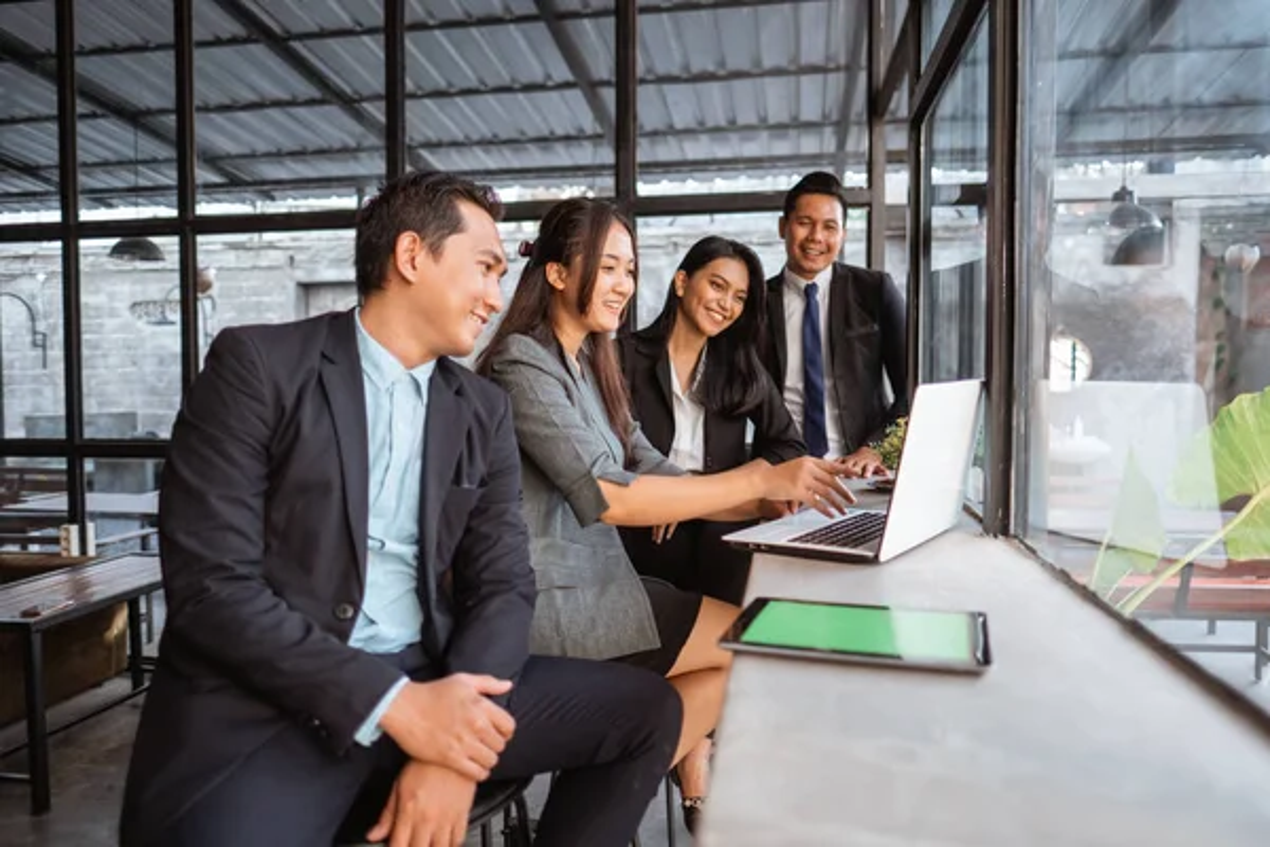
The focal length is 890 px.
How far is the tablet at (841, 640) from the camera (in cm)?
95.2
